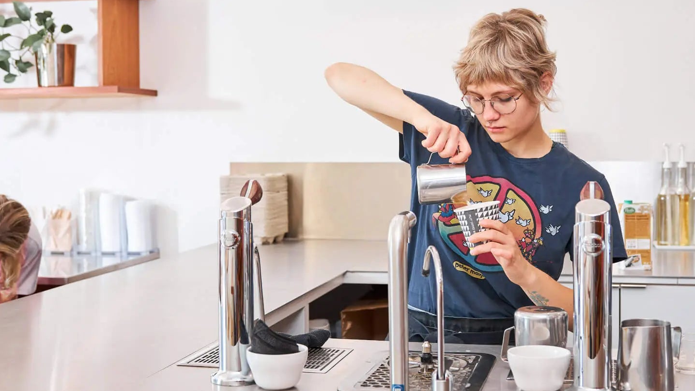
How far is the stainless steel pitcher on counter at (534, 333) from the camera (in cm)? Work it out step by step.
Endpoints: (503, 334), (567, 333)
Real size ≈ 9.3 cm
Size in pixels = sqrt((567 - 503)^2 + (334 - 333)^2) = 64 px
Focal length ≈ 890 px
Depth = focal length * real size / size in pixels = 890 * 9.3 / 64 = 129.3 cm
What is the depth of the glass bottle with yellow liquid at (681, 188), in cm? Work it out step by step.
Endpoints: (680, 145), (678, 245)
Real size ≈ 33.9 cm
Size in pixels = sqrt((680 - 678)^2 + (245 - 145)^2) = 100 px
Depth = focal length * real size / size in pixels = 890 * 33.9 / 100 = 301.7 cm
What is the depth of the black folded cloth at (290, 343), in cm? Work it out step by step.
Endpoints: (251, 325), (329, 337)
Real size ≈ 11.2 cm
Size in pixels = sqrt((329 - 251)^2 + (337 - 325)^2) = 79 px
Depth = focal length * real size / size in pixels = 890 * 11.2 / 79 = 126.2 cm
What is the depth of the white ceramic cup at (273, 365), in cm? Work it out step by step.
Endpoints: (246, 356), (307, 356)
Real size ≈ 8.5 cm
Size in pixels = 307 - 246 = 61 px
Depth = focal length * real size / size in pixels = 890 * 8.5 / 61 = 124.0 cm
